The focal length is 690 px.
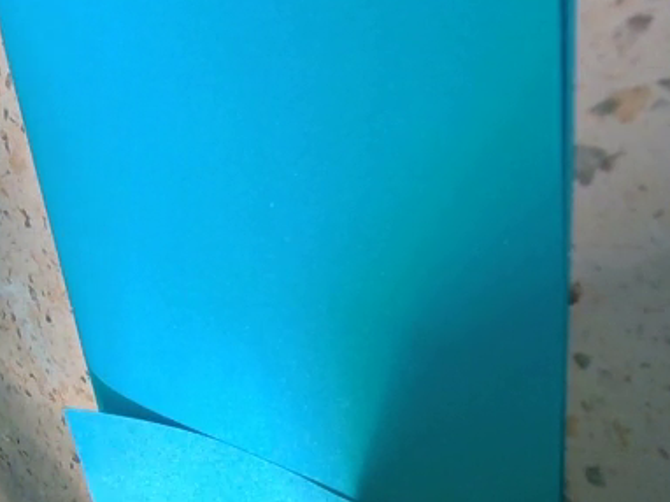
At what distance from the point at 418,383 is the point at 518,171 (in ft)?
0.093

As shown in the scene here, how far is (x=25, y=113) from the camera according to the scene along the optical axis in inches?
4.66

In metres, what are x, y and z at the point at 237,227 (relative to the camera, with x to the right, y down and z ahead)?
(-0.013, -0.003, 0.091)

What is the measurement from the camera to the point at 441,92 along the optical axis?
64 millimetres

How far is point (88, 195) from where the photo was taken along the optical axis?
0.114 meters

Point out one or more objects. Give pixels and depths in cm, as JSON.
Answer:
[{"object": "paper plane", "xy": [304, 188], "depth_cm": 8.0}]

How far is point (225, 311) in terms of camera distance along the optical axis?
9.9cm

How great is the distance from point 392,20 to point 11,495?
0.199 m

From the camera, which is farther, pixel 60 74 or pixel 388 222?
pixel 60 74

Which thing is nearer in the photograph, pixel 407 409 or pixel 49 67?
pixel 407 409

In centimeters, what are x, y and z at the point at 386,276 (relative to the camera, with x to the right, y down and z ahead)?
(0.6, 0.3, 7.6)

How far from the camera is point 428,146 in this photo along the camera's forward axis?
0.219 feet

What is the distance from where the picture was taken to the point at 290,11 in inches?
2.89

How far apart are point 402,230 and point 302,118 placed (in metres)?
0.017

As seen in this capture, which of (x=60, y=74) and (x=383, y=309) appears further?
(x=60, y=74)

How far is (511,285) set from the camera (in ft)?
0.212

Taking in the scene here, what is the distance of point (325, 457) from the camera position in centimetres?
9.3

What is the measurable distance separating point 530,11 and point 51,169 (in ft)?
0.295
